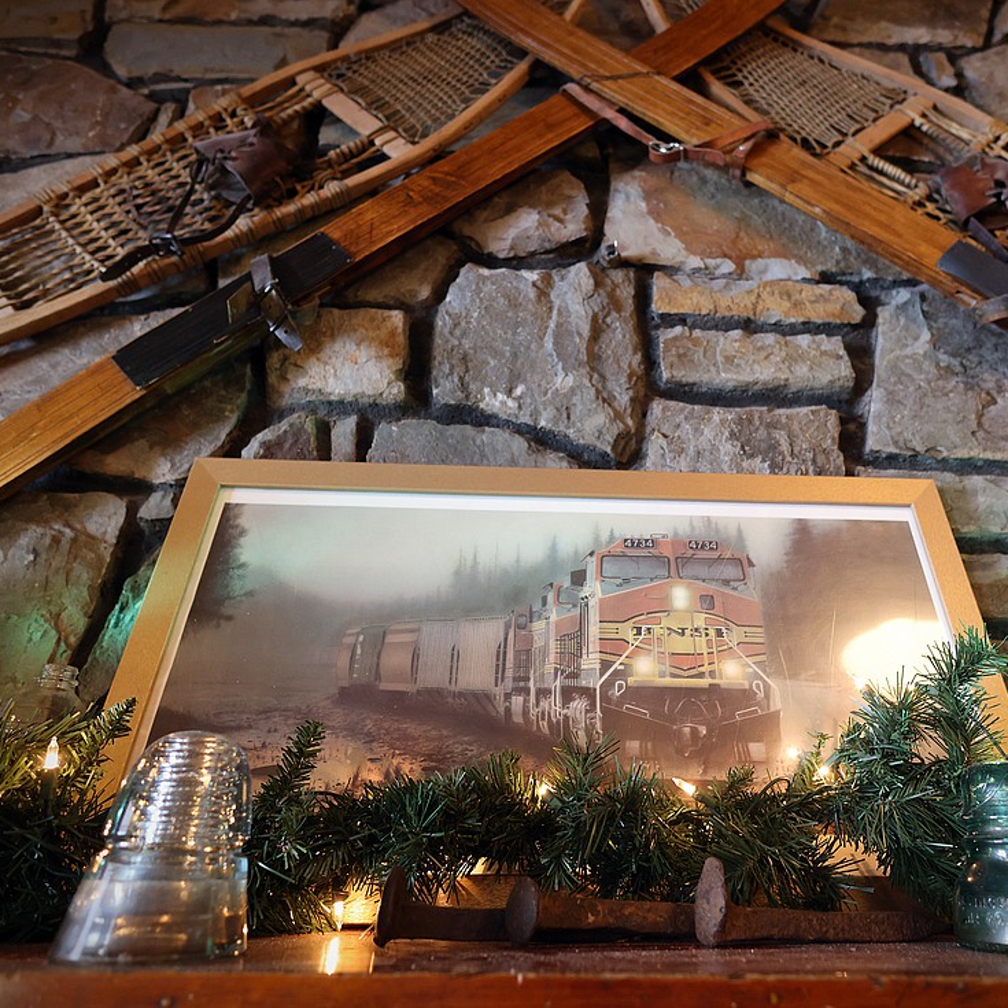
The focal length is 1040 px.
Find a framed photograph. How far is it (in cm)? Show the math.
Position in the image: (534, 613)
Opposite edges: (136, 627), (970, 601)
Size in pixels = √((970 - 136)² + (627 - 601)²) = 834 px
Actual size ≈ 70.5 cm
Depth = focal length × actual size / size in pixels = 1040 × 70.5 / 834 = 87.9 cm
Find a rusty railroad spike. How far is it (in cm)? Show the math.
Position in the image: (798, 920)
Opposite edges: (696, 911), (940, 930)
Size in pixels = √((940 - 696)² + (930 - 911)²) = 245 px
Actual size ≈ 14.7 cm
Depth = focal length × actual size / size in pixels = 1040 × 14.7 / 245 = 62.4 cm
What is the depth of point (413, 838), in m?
0.65
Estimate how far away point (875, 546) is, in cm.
92.1
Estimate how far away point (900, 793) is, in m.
0.69
